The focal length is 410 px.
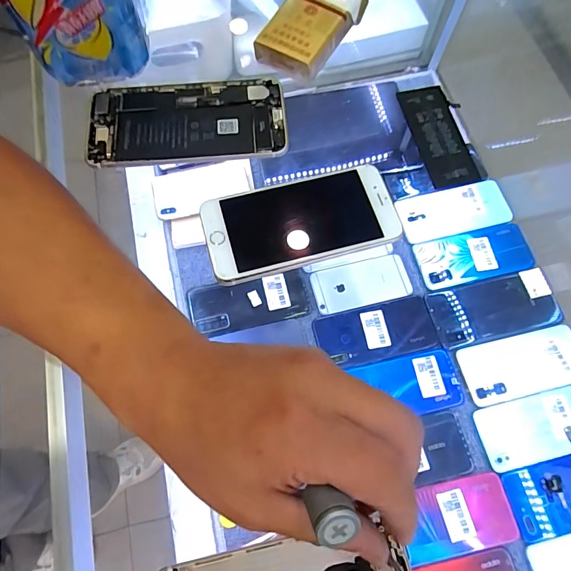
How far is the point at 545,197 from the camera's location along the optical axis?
24.24 inches

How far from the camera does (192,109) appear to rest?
0.333 metres

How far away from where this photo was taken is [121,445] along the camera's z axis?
3.386 feet

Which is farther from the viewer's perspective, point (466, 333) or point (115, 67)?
point (466, 333)

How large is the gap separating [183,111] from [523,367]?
1.636 ft

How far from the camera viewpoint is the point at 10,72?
1550 mm

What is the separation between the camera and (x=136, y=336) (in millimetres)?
202

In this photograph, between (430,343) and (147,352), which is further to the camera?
(430,343)

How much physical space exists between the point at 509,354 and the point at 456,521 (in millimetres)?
217

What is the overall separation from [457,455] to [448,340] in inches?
5.57

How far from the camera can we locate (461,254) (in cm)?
58.4

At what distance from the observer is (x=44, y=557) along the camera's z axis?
0.921m

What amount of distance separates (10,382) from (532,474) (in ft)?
3.360

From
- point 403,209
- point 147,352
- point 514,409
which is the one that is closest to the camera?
point 147,352

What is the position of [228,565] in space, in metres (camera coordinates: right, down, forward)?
(-0.031, 0.155, 0.220)

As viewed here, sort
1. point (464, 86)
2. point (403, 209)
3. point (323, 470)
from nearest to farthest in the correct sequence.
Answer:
point (323, 470) < point (403, 209) < point (464, 86)

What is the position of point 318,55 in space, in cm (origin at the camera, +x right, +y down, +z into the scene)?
(2.6, -18.3, 33.0)

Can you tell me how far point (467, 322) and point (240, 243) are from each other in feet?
1.290

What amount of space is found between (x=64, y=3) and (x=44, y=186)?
13.4 centimetres

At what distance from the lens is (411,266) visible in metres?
0.584

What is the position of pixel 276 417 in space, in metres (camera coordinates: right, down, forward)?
(-0.004, 0.050, 0.154)

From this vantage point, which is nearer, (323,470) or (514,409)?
(323,470)

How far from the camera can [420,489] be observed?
1.560 feet
